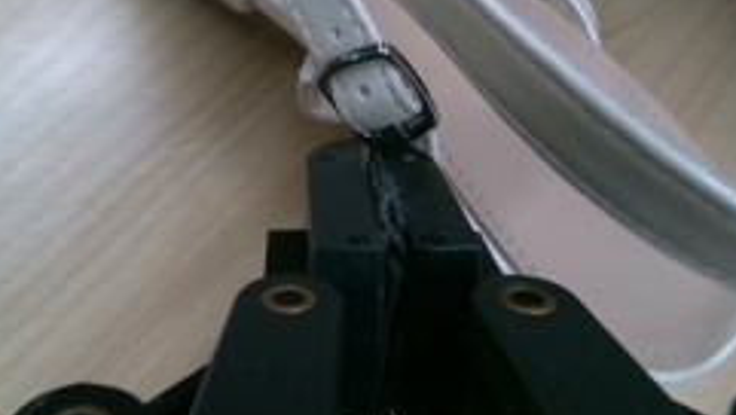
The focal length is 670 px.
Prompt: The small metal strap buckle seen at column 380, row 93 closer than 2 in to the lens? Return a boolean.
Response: False

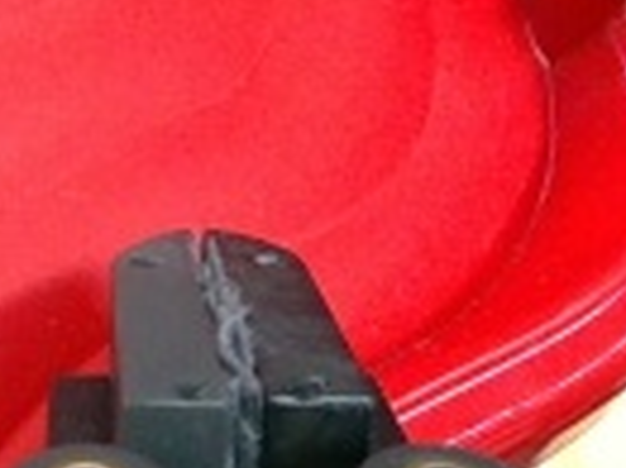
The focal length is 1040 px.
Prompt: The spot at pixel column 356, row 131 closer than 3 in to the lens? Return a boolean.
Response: False

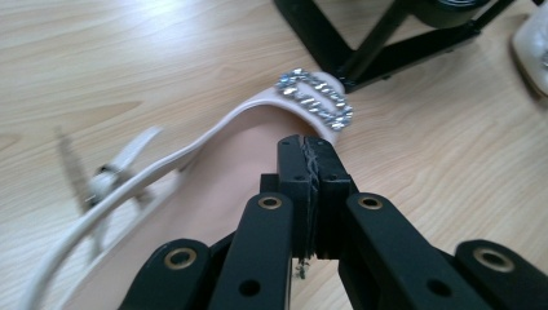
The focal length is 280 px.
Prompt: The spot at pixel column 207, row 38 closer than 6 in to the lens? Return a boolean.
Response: False

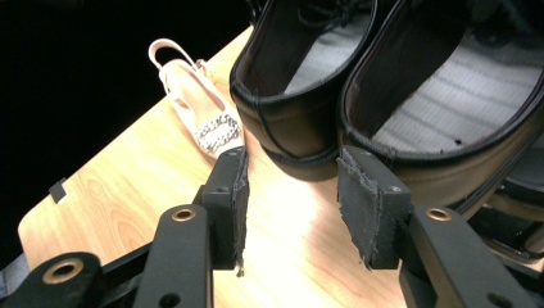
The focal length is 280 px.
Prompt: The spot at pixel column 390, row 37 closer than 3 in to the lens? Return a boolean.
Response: False

